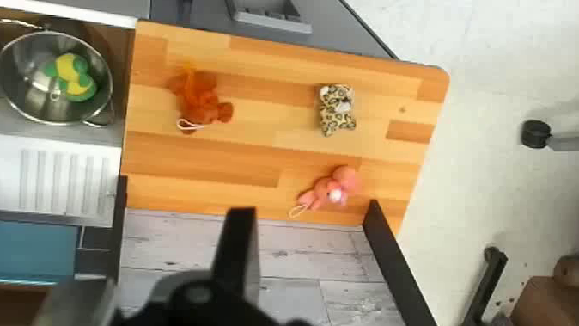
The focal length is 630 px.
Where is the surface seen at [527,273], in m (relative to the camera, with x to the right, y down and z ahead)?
(0.621, 0.288, 1.613)

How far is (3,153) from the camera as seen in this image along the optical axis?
74.7 centimetres

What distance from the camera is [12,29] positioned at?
758mm

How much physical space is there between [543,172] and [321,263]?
35.48 inches

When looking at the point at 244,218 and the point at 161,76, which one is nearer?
the point at 244,218

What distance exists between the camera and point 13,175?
0.760 m

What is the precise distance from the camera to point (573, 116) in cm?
139.3

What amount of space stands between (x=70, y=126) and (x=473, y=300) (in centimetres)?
120.5

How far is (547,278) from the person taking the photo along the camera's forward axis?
1619 millimetres

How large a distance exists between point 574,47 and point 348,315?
0.941m

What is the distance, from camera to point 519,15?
1276 mm

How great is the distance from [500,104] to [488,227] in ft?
1.078

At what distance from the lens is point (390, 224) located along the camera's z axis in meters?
0.842

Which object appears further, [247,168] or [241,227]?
[247,168]

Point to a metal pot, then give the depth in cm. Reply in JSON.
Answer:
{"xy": [19, 94], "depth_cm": 78.6}

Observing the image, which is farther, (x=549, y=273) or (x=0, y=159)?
(x=549, y=273)

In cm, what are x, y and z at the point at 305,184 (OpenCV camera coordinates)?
(2.1, 2.8, 81.2)

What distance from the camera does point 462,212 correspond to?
148.6 cm
